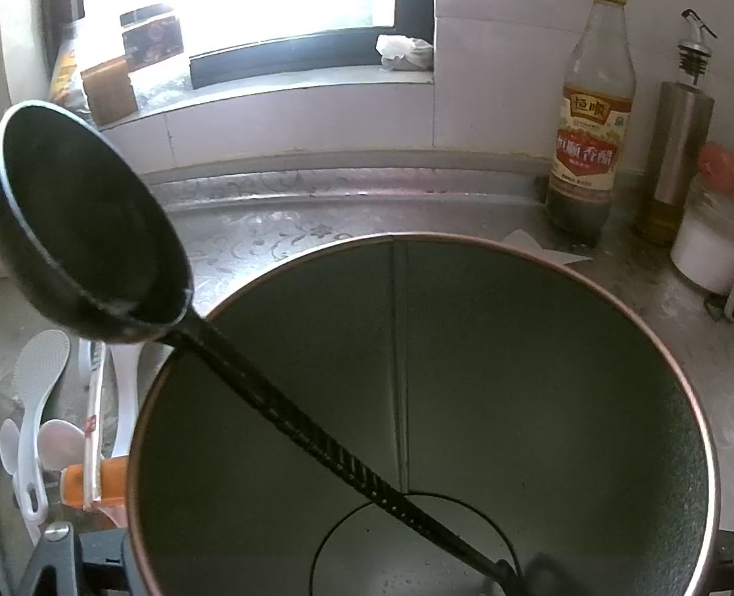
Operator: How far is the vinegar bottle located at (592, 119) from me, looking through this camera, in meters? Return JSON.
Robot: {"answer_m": 0.271}
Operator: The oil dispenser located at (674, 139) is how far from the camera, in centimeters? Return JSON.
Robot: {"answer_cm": 27.3}
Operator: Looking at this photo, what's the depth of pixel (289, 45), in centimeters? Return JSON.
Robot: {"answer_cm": 41.8}
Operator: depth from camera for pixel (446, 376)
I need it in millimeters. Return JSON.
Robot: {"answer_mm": 122}
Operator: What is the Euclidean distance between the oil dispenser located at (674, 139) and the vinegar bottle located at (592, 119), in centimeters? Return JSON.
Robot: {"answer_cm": 9.8}
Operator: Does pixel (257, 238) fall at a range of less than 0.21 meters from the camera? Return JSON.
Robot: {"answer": false}
